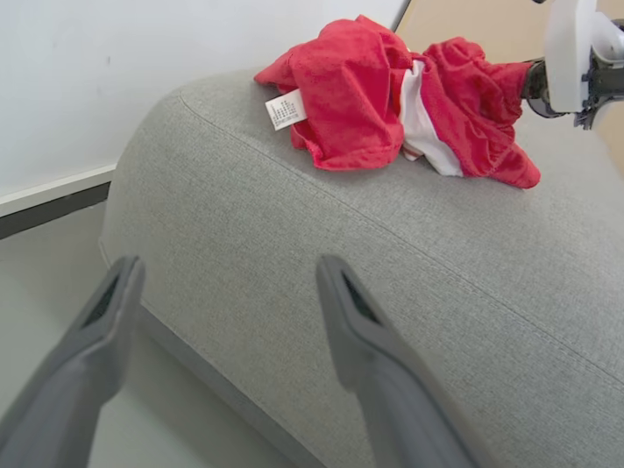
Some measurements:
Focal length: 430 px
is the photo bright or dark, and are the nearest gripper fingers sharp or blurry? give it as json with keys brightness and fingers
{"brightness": "bright", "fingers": "blurry"}
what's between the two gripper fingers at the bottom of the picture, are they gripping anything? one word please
nothing
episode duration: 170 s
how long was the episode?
170 seconds
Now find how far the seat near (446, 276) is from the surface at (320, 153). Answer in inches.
That's roughly 5.3 in.
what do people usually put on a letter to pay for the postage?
a stamp
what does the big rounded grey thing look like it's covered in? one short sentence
it looks like it's covered in woven grey fabric.
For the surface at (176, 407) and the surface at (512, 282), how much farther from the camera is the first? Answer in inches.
Roughly 5.5 in.
